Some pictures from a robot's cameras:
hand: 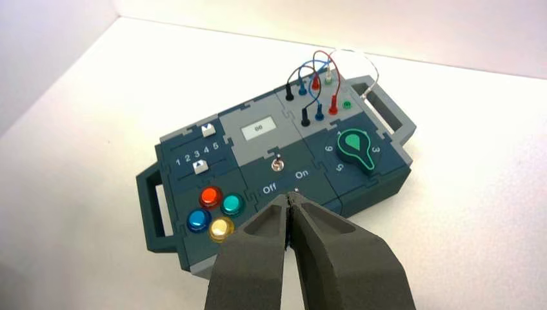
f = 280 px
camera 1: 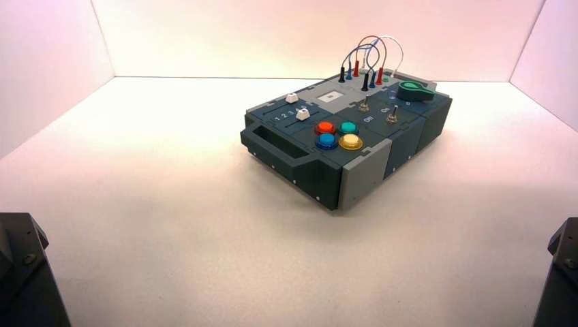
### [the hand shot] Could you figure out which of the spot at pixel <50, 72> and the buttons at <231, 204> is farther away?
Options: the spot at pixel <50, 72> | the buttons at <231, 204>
the spot at pixel <50, 72>

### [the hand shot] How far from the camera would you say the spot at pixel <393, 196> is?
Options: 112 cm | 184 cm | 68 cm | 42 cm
42 cm

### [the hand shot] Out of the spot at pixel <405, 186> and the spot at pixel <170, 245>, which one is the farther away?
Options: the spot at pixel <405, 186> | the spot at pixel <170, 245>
the spot at pixel <405, 186>

